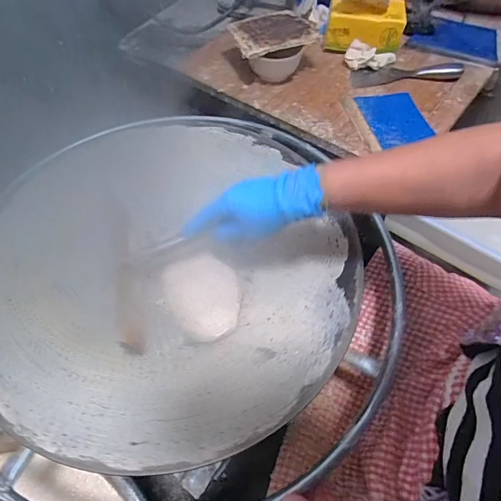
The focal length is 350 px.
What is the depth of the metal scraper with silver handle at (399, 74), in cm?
73.3
